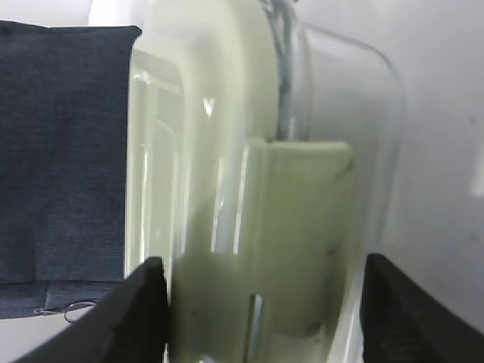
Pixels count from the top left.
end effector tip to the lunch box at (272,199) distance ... 2 inches
